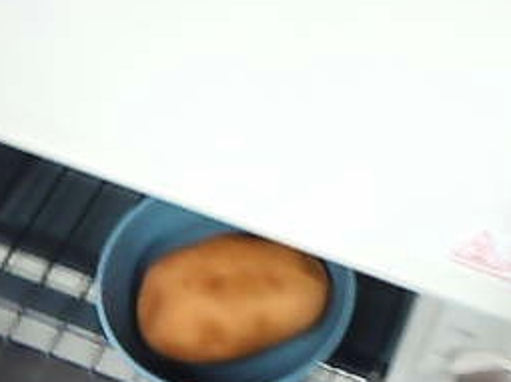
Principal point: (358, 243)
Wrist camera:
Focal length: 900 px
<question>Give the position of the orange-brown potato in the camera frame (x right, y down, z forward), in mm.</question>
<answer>(-57, 24, 408)</answer>
